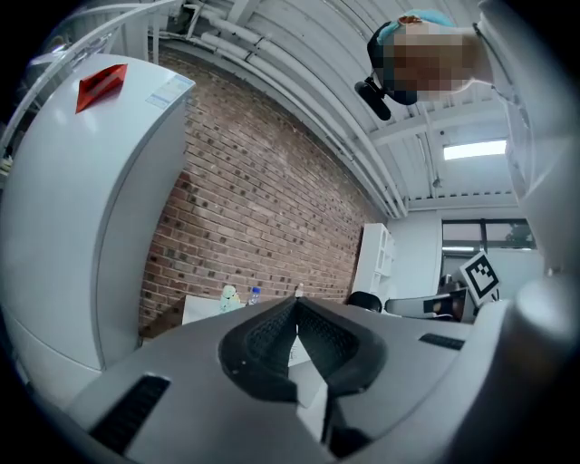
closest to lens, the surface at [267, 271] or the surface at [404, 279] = the surface at [267, 271]
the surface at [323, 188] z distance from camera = 4.6 feet
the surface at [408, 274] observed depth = 6.7 feet
